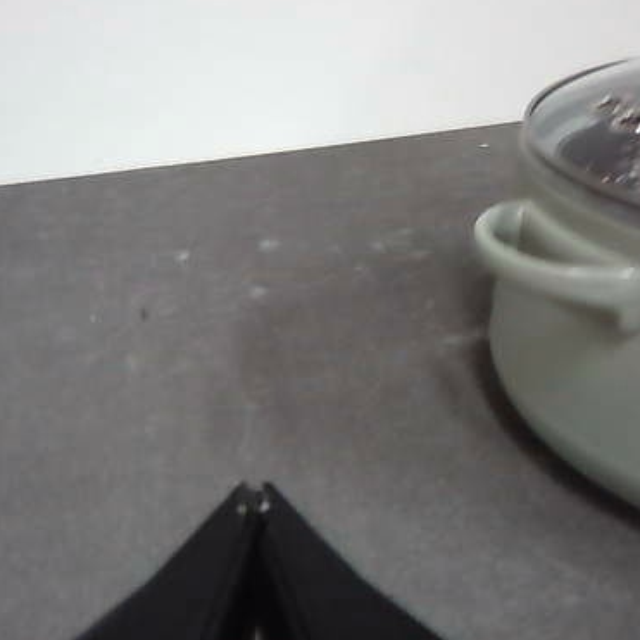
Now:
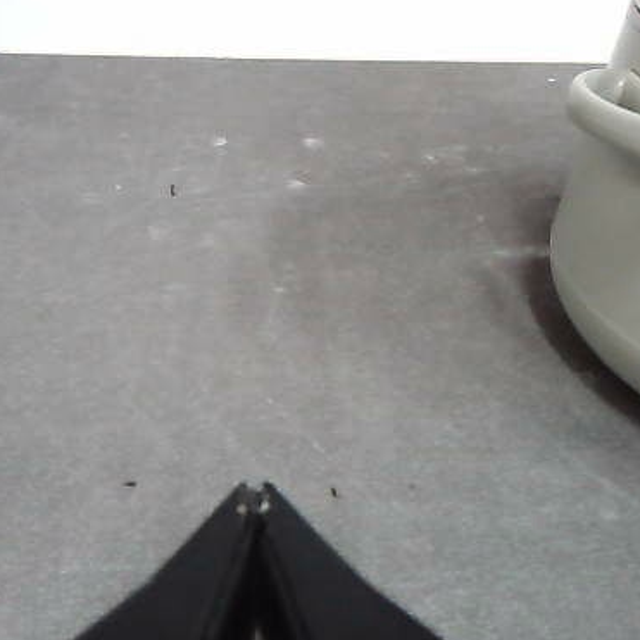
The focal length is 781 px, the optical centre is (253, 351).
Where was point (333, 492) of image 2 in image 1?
hidden
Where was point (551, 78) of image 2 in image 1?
[483, 144]
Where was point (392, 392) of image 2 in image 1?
[364, 500]
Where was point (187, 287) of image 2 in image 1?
[167, 416]
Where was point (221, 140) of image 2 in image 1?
[184, 254]
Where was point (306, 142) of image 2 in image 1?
[262, 245]
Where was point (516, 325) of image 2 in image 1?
[472, 414]
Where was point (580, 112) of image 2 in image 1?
[485, 251]
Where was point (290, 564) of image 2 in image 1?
on the gripper
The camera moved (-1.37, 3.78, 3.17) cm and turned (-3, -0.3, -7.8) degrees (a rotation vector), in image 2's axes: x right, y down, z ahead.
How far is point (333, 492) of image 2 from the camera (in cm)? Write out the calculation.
Same point in image 1: hidden, so can't triangulate
Estimated depth ≈ 27.7 cm
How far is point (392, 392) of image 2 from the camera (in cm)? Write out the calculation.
Same point in image 1: (364, 500)
Lens distortion: small
Corrected for the turn = (364, 500) rotated by (3, 0.3, 7.8) degrees = (349, 472)
Parallax in y = 472 - 392 = 80 px
Pixels from centre = 472 - 351 = 121 px
Depth = (focal length * move down - pixels from centre * move ahead) / parallax = (781 * 3.78 - 121 * 3.17) / 80 = (2952.18 - 383.57) / 80 = 2568.61 / 80 = 32.1 cm
